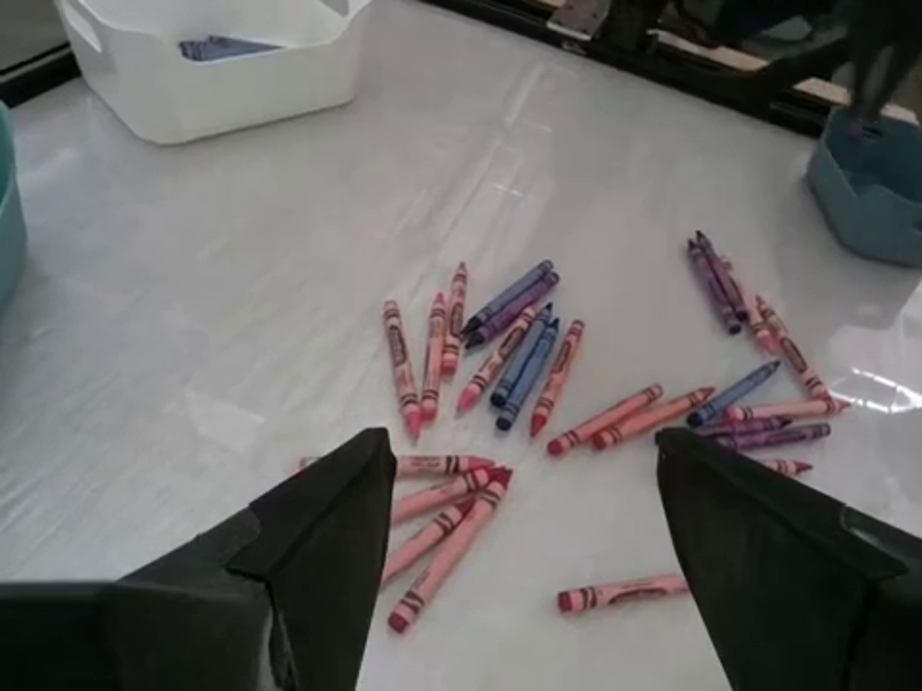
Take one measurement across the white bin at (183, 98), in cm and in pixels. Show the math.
Physical size: about 20.1 cm
Opposite edges: (83, 71), (356, 71)
Size in the image = 356 - 83 = 273 px
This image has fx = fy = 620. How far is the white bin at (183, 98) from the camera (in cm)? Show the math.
Distance = focal length * physical size / size in the image = 620 * 20.1 / 273 = 45.6 cm
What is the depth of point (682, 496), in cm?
9.4
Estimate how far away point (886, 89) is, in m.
0.379
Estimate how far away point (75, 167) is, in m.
0.415
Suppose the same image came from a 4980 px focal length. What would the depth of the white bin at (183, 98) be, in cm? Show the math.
Distance = focal length * physical size / size in the image = 4980 * 20.1 / 273 = 366.7 cm
